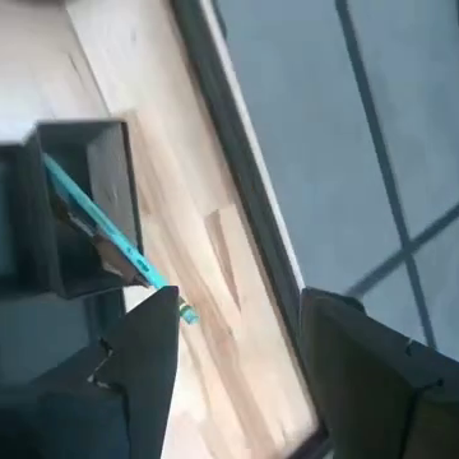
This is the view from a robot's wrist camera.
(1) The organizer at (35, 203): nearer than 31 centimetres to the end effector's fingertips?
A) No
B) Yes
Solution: B
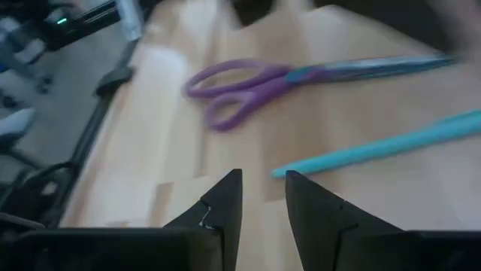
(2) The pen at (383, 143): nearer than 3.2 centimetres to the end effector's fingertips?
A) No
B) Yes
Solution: A
